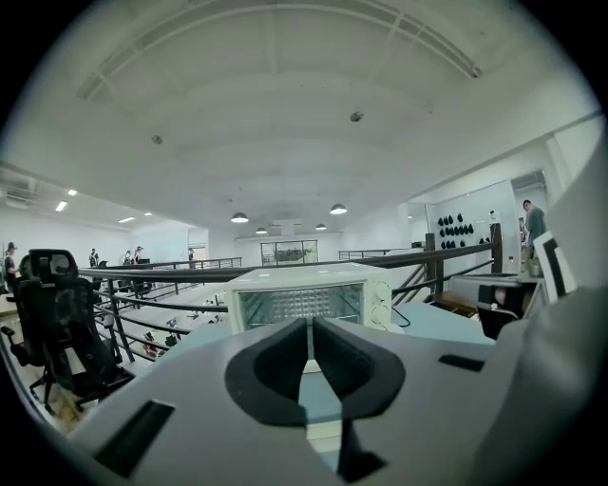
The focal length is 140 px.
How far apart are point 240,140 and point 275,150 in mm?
761

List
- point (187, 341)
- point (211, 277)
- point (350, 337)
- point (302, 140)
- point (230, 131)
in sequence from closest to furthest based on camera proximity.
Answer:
point (350, 337) → point (187, 341) → point (211, 277) → point (230, 131) → point (302, 140)

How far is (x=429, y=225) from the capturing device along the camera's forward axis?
3.372 metres

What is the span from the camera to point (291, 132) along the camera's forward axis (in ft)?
7.658

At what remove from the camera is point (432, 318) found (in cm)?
46.0

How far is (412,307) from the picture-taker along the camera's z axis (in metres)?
0.613

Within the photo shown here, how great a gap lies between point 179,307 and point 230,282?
74.7cm

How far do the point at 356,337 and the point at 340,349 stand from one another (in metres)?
0.014

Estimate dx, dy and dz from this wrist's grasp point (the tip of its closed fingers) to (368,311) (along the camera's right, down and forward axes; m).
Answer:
(0.148, 0.111, 0.218)

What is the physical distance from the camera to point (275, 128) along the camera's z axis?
2206 mm

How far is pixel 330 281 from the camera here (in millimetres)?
320

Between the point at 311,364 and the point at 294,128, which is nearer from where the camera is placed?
the point at 311,364

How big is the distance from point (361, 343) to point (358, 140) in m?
3.502

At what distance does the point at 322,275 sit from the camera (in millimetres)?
341

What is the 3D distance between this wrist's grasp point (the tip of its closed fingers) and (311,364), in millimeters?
322

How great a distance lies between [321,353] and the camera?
0.312 ft

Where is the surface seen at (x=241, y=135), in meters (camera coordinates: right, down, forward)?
(-1.240, -2.154, 2.206)

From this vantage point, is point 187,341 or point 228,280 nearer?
point 187,341

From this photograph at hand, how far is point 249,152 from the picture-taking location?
2.687 m

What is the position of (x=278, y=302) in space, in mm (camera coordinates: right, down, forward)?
(-108, 219, 539)

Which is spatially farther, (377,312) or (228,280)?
(228,280)

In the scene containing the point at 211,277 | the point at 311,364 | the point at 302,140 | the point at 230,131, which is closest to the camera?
the point at 311,364

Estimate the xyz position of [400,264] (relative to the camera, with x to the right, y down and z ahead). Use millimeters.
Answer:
(579, 107, 788)

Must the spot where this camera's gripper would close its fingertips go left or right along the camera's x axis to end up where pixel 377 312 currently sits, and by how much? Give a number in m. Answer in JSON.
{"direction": "right", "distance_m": 0.172}

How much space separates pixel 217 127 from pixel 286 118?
49.85 inches

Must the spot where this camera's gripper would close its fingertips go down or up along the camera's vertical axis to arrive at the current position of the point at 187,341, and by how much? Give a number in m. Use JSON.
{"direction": "down", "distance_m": 0.311}

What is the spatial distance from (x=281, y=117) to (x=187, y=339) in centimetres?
307.5
